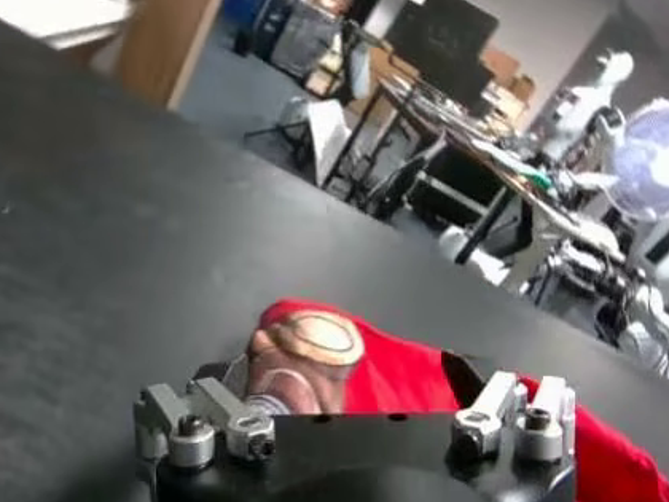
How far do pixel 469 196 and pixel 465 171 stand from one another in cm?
20.4

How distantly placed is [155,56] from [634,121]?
138.2 cm

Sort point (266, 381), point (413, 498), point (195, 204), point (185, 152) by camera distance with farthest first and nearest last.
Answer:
point (185, 152) > point (195, 204) > point (266, 381) > point (413, 498)

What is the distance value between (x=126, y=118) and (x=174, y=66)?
0.53m

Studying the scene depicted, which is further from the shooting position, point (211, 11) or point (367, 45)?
point (367, 45)

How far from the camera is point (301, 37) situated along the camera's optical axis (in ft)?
19.31

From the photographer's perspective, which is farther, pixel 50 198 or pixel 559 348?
pixel 559 348

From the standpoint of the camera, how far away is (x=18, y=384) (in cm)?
20.4

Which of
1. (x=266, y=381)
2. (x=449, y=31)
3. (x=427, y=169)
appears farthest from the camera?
(x=427, y=169)

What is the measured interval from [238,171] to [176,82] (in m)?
0.52

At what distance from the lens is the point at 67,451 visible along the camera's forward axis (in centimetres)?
19.4

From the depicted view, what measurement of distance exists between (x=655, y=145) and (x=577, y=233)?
1.134 feet

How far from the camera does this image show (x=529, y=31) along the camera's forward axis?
6.35 m

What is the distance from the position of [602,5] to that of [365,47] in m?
4.01

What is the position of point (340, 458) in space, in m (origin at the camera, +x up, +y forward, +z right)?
(-0.063, 0.160, 0.002)

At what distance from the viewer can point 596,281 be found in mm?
1618

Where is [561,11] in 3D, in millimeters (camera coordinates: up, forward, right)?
(2847, 6179, 2708)

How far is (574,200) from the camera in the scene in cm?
252.3

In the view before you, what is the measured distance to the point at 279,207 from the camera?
0.49 metres

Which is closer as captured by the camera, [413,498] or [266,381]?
[413,498]

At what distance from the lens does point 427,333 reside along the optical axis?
0.44 meters

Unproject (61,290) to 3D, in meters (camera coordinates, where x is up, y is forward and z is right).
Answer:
(-0.020, 0.256, -0.135)

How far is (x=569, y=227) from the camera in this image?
1.57 metres
